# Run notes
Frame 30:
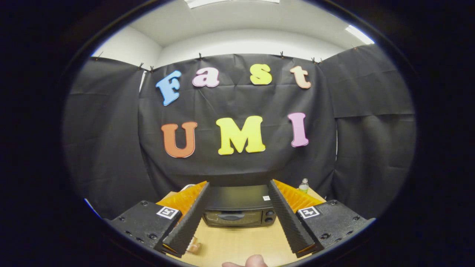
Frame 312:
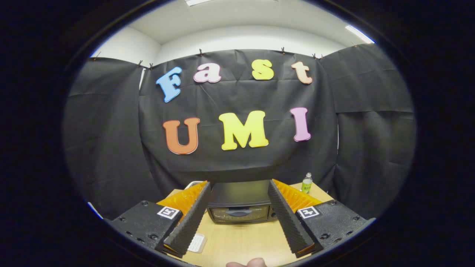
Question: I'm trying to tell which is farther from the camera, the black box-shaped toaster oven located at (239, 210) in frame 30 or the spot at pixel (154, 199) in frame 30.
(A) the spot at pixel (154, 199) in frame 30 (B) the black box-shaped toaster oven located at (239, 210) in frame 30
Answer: A

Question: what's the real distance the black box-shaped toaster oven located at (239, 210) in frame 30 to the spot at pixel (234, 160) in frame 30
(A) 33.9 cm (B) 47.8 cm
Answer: B

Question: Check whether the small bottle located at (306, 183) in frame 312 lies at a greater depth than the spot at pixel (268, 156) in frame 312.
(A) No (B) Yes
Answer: A

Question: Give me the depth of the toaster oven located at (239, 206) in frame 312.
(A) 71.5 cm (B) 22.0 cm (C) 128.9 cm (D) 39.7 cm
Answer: D

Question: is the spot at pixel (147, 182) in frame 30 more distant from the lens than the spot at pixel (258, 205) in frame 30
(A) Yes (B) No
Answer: A

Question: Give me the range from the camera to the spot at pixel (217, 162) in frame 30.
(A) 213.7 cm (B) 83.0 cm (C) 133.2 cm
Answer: B

